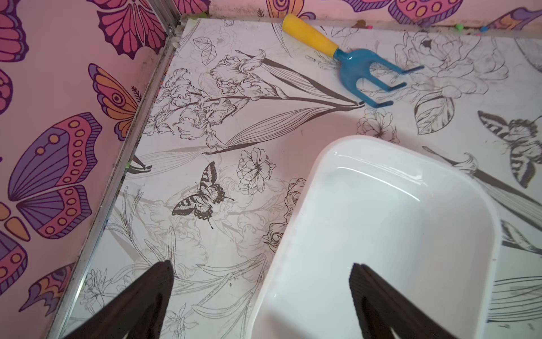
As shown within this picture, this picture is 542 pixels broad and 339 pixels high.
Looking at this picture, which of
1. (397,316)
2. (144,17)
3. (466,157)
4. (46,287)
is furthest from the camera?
(144,17)

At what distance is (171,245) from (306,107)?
26.9 centimetres

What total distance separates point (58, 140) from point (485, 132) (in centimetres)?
58.3

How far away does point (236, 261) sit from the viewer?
24.7 cm

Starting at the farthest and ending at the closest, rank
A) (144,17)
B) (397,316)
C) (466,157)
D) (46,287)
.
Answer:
(144,17) → (46,287) → (466,157) → (397,316)

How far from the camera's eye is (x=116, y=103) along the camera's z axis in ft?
1.136

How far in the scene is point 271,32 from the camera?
335 millimetres

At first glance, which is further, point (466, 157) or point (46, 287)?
point (46, 287)

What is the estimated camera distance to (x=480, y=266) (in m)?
0.176

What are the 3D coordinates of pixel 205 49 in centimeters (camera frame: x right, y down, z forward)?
(-10.3, -20.0, 34.7)

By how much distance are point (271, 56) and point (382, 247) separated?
30.9cm

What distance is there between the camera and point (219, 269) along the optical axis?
0.811ft

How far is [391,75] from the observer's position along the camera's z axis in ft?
0.925

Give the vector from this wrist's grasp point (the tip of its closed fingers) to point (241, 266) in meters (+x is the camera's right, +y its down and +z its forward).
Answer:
(-0.026, 0.070, 0.149)

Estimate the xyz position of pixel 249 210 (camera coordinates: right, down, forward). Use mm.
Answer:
(-18, 57, 262)

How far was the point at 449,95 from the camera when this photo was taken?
26.2cm

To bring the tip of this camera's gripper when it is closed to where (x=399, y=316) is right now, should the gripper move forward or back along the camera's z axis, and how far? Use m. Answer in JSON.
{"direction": "back", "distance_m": 0.032}

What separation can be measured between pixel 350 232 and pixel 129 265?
0.981 feet

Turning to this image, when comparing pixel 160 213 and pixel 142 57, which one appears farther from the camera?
pixel 142 57

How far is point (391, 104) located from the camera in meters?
0.259

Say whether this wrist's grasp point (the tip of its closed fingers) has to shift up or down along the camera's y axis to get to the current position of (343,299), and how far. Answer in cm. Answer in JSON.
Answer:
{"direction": "down", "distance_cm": 9.2}

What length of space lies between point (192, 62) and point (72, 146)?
0.230 m

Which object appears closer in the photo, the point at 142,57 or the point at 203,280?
the point at 203,280

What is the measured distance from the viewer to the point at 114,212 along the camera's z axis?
0.290 m

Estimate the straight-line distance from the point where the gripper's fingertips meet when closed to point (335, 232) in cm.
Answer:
17.1

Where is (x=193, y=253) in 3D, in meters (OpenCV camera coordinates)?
(-0.092, 0.110, 0.257)

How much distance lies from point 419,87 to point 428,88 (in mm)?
12
